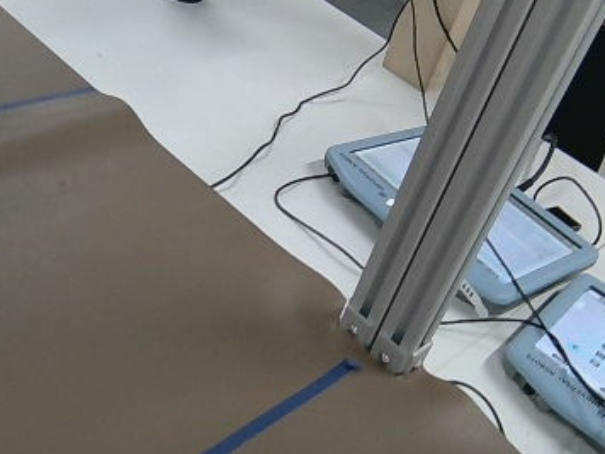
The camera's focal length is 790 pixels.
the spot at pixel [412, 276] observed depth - 55 centimeters.
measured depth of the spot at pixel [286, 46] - 124 centimeters.
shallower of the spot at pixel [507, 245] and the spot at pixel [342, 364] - The spot at pixel [342, 364].
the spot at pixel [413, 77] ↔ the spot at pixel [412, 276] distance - 76 centimeters.
